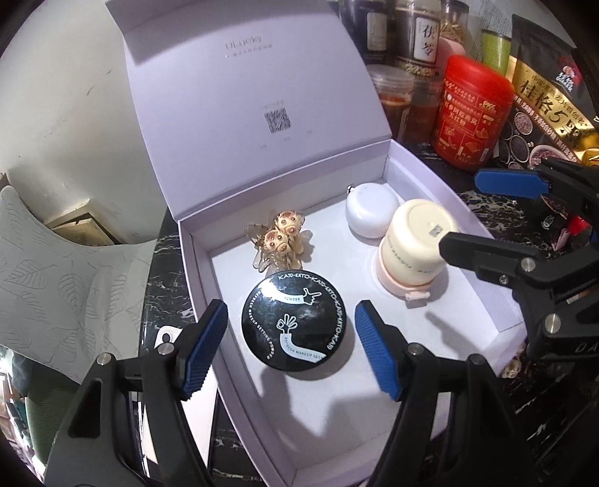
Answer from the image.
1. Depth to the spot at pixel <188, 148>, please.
0.163 metres.
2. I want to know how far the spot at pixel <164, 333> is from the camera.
0.173 metres.
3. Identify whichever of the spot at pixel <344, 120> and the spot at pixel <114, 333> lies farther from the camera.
The spot at pixel <114, 333>.
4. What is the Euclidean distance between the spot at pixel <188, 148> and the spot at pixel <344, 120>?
0.139 metres.
